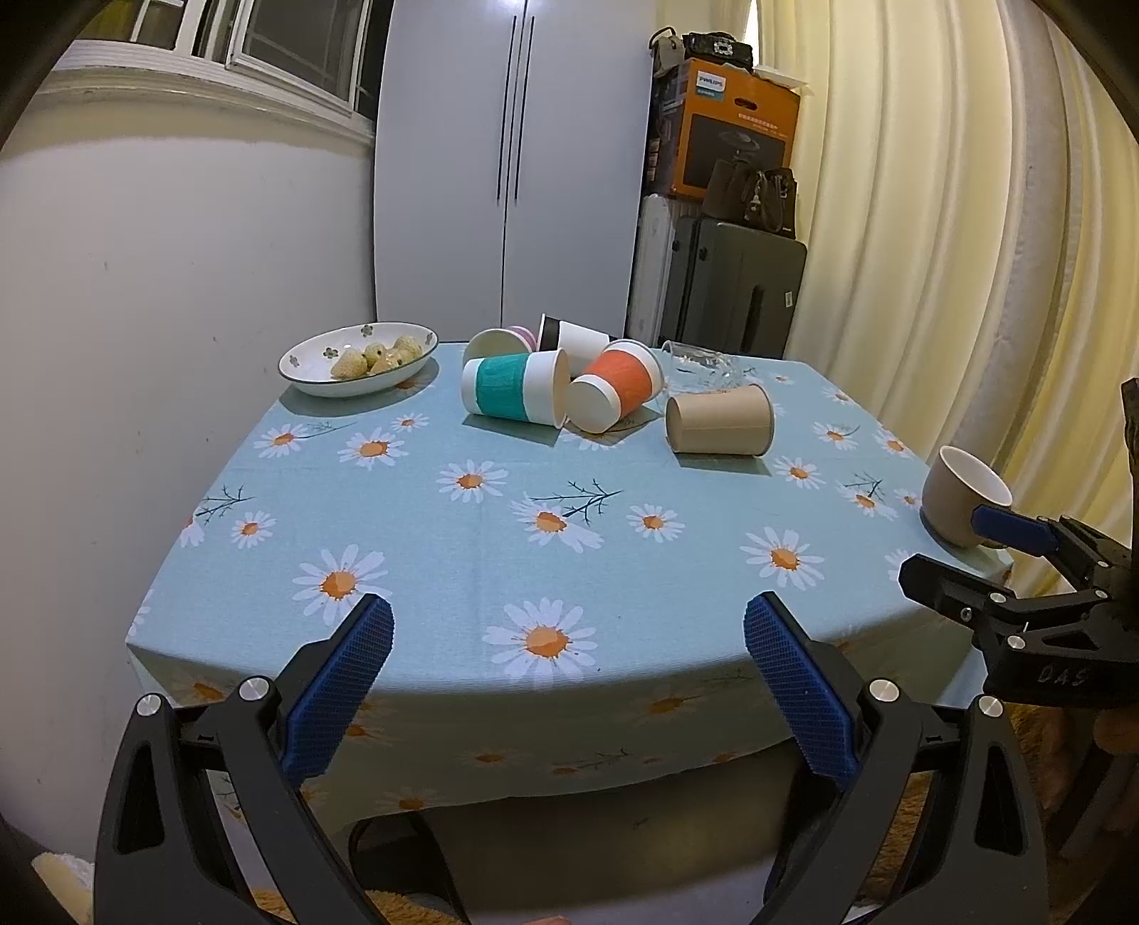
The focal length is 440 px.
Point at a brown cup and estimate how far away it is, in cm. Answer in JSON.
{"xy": [733, 422], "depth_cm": 36.4}
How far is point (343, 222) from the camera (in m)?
1.09
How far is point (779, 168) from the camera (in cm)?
103.0
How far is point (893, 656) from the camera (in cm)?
27.8
